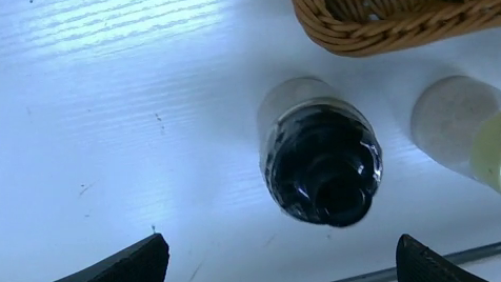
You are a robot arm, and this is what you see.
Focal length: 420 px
The dark-capped shaker at pixel (320, 162) sits 4.6 centimetres from the gripper's fingertips.
